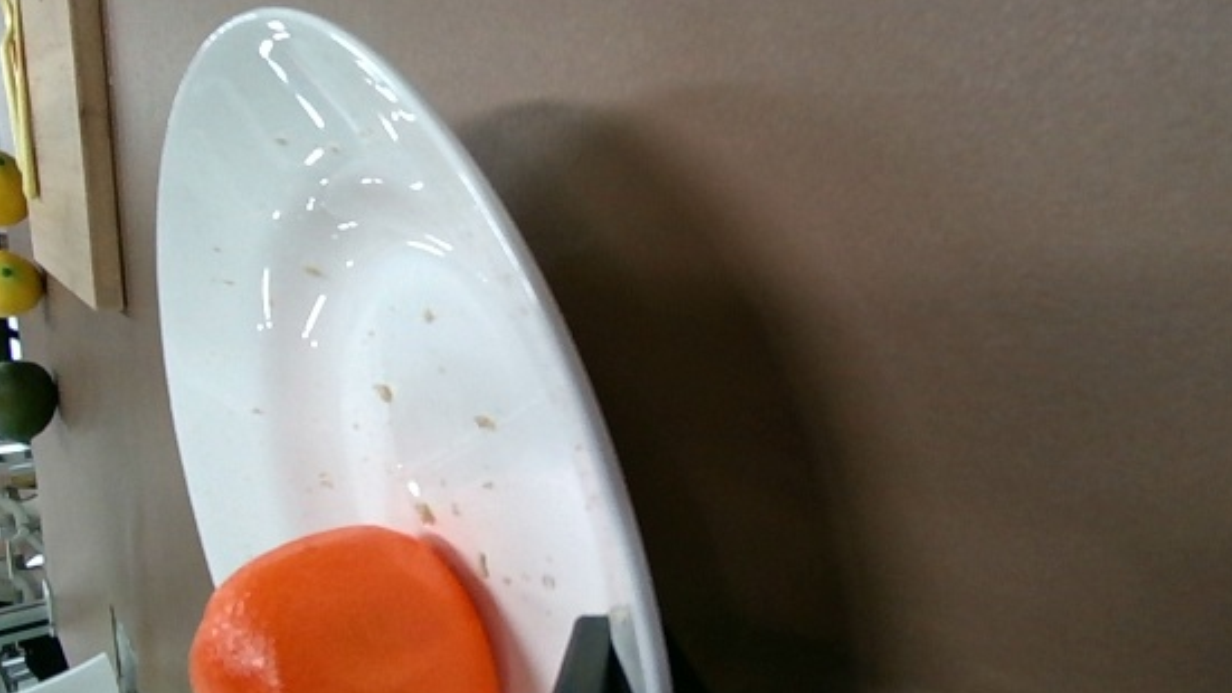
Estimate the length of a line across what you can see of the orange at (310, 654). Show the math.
Real span ~ 6.4 cm
Edges: (192, 673), (488, 628)
Span in pixels = sqrt((488 - 192)**2 + (673 - 628)**2) = 299 px
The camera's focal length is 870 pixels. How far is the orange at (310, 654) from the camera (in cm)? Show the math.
Depth = focal length * real span / span in pixels = 870 * 6.4 / 299 = 18.6 cm
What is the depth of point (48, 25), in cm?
60.0
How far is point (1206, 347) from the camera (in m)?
0.10
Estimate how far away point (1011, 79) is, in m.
0.11
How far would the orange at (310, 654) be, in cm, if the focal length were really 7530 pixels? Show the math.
Depth = focal length * real span / span in pixels = 7530 * 6.4 / 299 = 161.2 cm
